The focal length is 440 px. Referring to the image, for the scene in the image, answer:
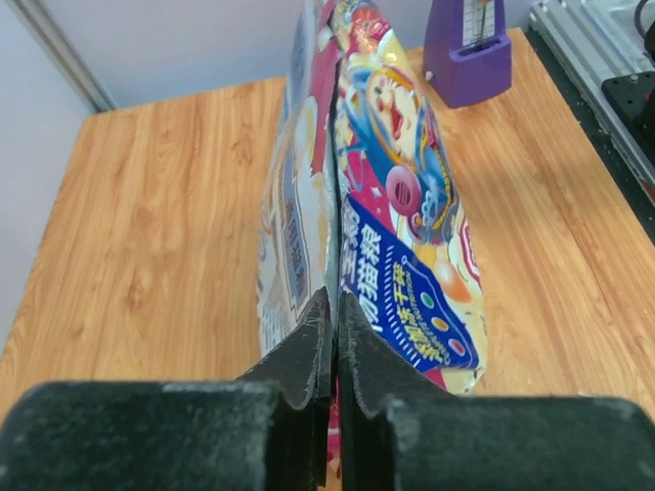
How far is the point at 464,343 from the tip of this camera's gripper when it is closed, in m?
0.136

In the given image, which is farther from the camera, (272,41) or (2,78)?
(272,41)

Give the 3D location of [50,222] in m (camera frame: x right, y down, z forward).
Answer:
(-0.375, -0.031, 0.606)

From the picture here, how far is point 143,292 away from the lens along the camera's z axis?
1.681 feet

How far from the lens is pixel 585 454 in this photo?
0.100 ft

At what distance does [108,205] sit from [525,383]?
549 mm

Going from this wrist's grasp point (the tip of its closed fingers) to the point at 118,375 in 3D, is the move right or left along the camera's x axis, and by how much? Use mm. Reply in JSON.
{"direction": "left", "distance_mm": 218}

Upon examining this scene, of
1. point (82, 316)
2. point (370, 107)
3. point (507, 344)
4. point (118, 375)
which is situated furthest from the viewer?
point (82, 316)

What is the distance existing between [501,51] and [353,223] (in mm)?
433

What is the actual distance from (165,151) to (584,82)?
23.11 inches

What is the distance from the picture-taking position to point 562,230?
1.500 ft

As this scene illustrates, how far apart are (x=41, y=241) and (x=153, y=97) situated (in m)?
0.317

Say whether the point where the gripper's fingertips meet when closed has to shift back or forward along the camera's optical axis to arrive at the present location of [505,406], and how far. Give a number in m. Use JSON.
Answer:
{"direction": "back", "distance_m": 0.116}

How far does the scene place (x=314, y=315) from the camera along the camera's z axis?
11.7 cm

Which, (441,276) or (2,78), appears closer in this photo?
(441,276)

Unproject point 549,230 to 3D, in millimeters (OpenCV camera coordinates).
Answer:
(235, -16, 460)

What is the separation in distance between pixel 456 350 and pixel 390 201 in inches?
3.74

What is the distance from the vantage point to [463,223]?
1.174 ft

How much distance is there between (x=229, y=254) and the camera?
1.710 feet

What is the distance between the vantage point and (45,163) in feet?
2.055

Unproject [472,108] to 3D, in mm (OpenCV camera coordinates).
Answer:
(193, -182, 584)

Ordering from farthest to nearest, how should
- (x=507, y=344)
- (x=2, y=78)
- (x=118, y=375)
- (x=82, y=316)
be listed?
(x=2, y=78) → (x=82, y=316) → (x=118, y=375) → (x=507, y=344)

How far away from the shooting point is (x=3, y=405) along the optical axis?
0.461 metres

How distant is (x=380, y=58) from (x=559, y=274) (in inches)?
11.10

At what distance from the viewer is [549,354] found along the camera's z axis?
39.0 cm

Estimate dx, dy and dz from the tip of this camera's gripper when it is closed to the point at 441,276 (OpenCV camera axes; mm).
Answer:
(78, 3, 161)

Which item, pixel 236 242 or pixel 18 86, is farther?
pixel 18 86
